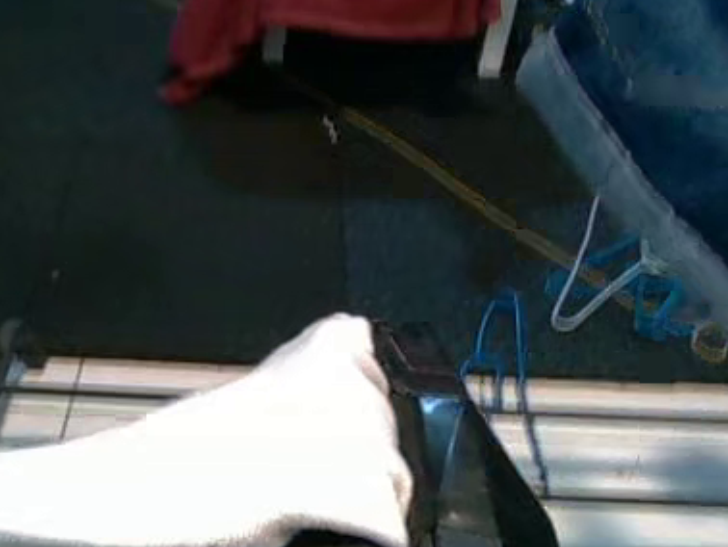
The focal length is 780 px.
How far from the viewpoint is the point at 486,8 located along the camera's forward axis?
1.387m

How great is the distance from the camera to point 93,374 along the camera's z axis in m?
1.018

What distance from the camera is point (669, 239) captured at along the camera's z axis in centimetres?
43.6

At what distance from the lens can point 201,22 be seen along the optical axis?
53.81 inches

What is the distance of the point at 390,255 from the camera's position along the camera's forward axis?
1255mm

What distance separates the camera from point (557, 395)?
3.661 ft

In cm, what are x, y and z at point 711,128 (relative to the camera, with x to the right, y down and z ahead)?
(17.0, -7.2, 40.6)

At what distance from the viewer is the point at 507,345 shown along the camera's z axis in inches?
45.74

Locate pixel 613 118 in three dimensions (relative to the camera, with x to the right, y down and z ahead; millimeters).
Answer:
(132, -83, 433)

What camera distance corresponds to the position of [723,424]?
1.129m

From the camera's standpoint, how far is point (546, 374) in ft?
3.728

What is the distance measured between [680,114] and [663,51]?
3.3cm

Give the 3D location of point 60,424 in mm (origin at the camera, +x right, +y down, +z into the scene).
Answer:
(-385, 193, 957)
